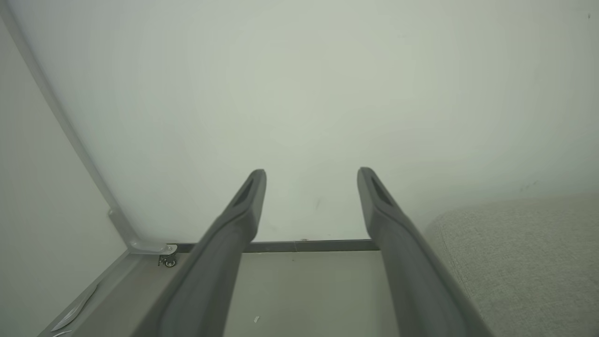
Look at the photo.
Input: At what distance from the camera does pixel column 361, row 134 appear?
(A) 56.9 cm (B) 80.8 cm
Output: A
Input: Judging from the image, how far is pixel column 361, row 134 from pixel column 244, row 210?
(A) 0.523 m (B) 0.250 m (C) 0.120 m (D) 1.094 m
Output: A
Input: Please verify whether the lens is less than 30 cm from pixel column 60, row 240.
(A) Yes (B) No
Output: B
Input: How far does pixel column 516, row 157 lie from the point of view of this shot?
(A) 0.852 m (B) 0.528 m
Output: B
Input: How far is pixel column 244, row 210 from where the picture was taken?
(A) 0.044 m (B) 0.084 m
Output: B
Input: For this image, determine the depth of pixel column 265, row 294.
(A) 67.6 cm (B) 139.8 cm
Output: A
